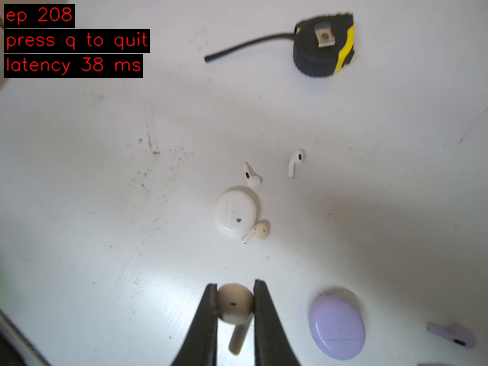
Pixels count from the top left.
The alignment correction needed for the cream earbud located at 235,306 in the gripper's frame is 0.1 centimetres to the right and 0.1 centimetres down.
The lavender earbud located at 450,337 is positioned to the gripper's right.
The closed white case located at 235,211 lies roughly 13.5 centimetres from the fingertips.
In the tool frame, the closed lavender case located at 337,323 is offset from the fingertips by 9.5 centimetres to the right, 10.8 centimetres down and 4.9 centimetres forward.
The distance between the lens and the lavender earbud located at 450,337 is 18.1 centimetres.
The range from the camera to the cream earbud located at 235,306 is 9.1 centimetres.
